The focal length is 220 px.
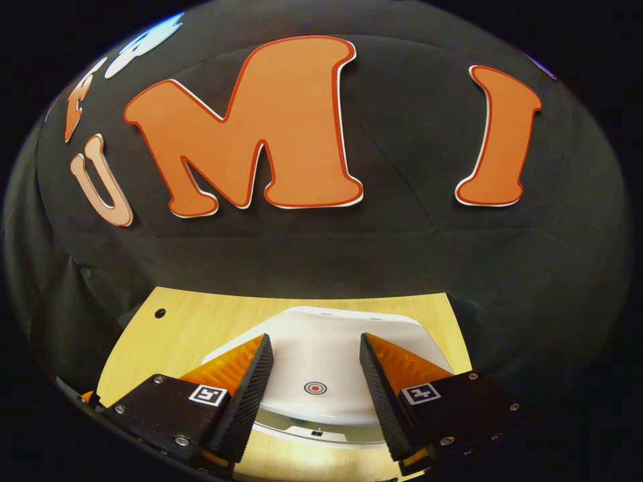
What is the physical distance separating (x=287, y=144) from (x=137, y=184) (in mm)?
308

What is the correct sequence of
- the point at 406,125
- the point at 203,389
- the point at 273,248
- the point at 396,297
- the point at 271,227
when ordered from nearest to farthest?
the point at 203,389 < the point at 406,125 < the point at 271,227 < the point at 273,248 < the point at 396,297

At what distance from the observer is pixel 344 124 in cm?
21.9

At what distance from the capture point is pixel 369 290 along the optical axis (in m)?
0.501

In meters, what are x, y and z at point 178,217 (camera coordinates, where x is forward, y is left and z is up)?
(0.350, 0.273, 0.053)

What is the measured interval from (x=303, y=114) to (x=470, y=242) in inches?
14.63

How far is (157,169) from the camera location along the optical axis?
263mm

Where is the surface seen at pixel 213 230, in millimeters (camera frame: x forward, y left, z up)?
(370, 200, 23)

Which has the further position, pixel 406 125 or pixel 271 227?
pixel 271 227

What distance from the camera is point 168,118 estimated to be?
0.196 meters

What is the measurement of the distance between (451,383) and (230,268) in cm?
48.8

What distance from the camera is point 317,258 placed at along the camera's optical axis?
0.410 metres

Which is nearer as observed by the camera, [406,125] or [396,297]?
[406,125]

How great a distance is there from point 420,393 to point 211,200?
1.191 feet

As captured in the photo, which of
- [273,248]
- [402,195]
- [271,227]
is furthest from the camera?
[273,248]

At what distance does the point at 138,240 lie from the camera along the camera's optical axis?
42.3cm

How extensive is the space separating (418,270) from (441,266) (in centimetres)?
5.2

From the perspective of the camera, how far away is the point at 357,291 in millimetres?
509

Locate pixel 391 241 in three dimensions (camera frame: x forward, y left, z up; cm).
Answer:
(36.0, -12.1, 0.0)

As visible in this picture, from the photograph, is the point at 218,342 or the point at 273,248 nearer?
the point at 273,248

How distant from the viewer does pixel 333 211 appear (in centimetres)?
32.2

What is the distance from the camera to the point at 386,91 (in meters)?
0.181

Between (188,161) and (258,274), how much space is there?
316 mm
